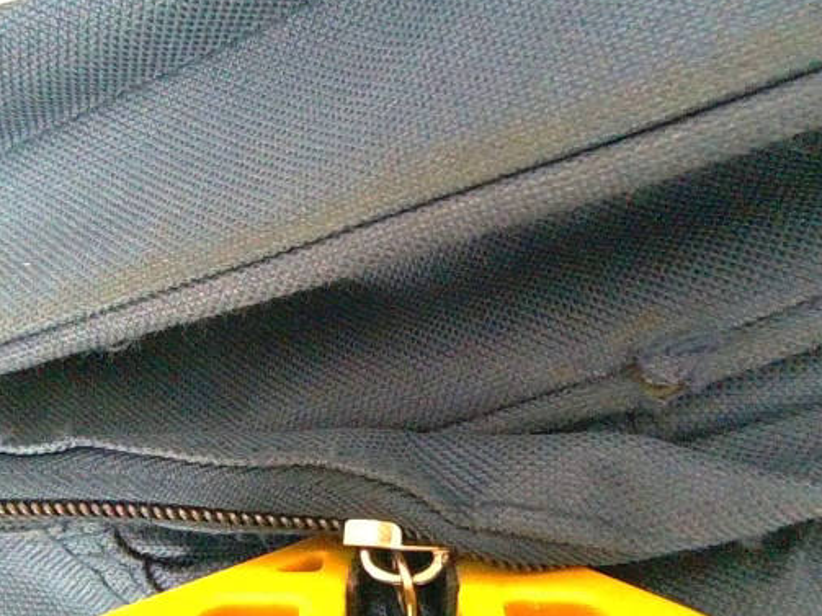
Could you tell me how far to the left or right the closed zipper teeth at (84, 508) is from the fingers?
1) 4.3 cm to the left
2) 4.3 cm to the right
1) 4.3 cm to the left
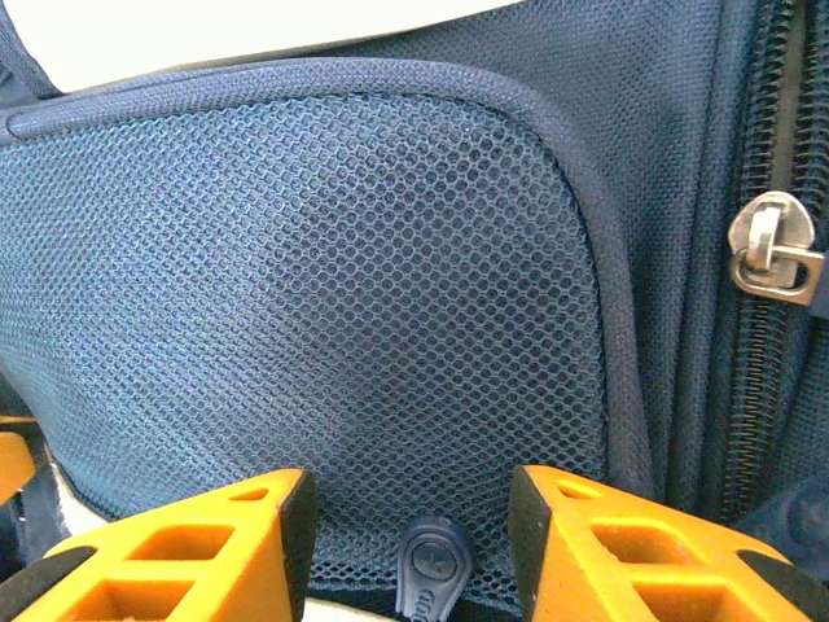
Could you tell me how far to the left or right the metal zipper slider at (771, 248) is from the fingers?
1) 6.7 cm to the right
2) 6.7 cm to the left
1) 6.7 cm to the right
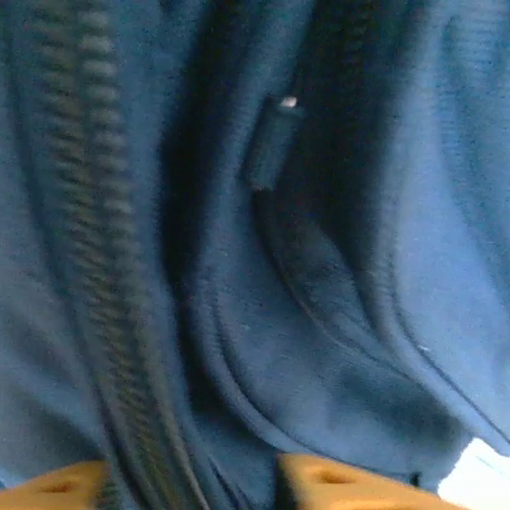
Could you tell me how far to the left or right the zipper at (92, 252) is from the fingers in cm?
1.4 cm to the left.
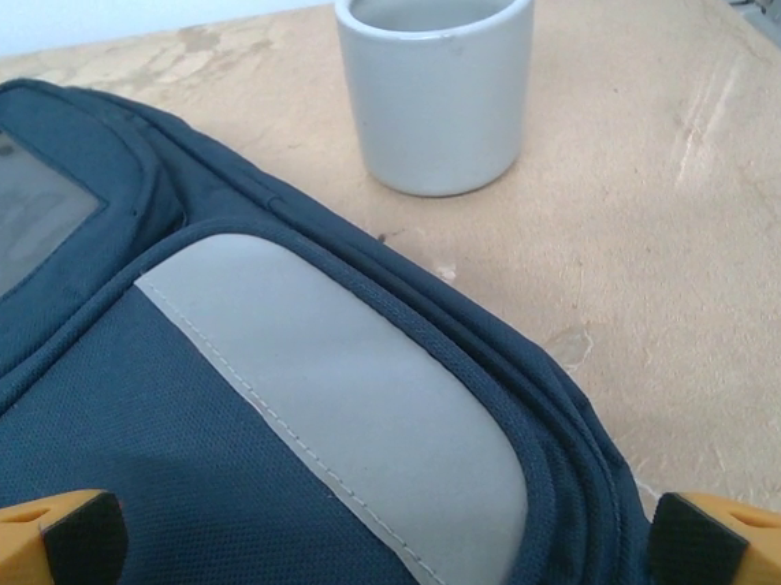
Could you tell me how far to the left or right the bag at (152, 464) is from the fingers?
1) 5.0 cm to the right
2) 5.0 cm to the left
2) 5.0 cm to the left
